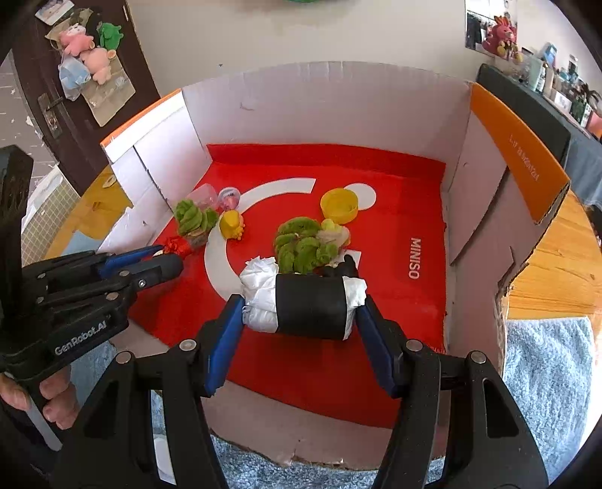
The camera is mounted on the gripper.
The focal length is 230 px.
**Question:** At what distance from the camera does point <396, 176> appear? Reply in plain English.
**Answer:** The depth is 19.9 centimeters.

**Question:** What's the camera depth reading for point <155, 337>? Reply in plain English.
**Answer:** 13.6 centimeters, roughly.

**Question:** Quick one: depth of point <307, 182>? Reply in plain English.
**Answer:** About 21.7 centimeters.

